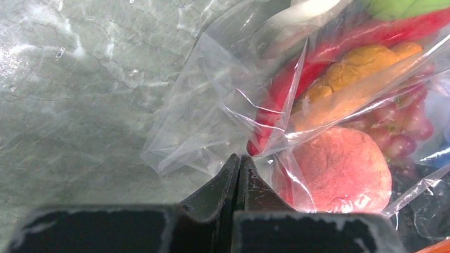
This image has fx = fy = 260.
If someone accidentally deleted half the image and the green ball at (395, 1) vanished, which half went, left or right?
right
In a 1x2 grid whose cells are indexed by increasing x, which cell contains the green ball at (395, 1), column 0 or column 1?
column 1
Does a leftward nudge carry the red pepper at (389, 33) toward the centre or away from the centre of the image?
toward the centre
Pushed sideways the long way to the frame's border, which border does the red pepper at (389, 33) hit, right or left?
left
